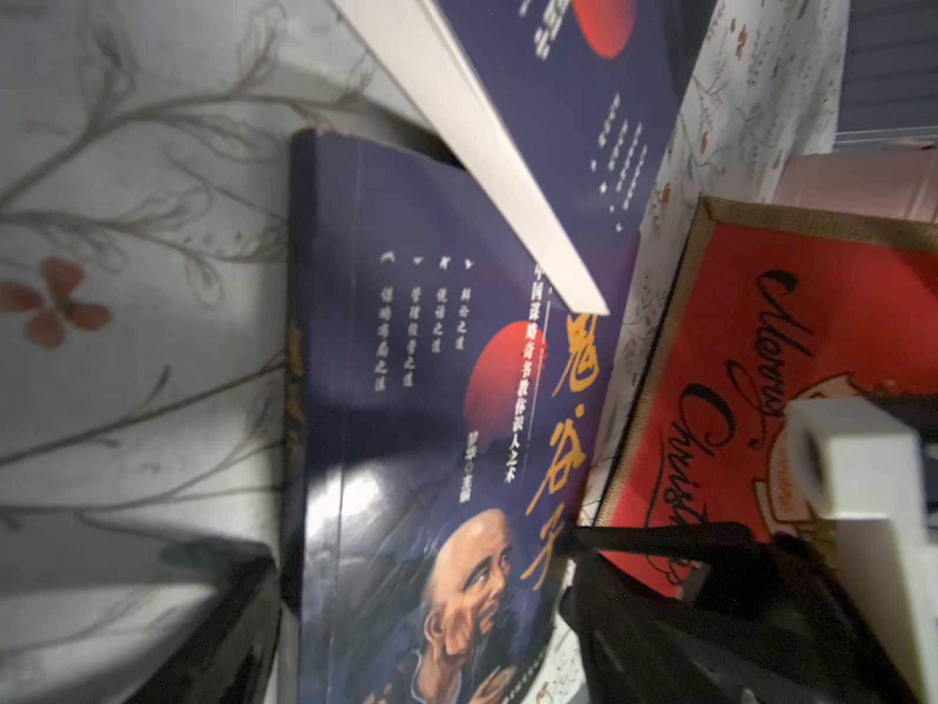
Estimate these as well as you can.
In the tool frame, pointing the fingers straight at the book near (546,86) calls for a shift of 1.2 in right and 3.9 in up.
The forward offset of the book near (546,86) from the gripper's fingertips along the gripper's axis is 2.1 in.
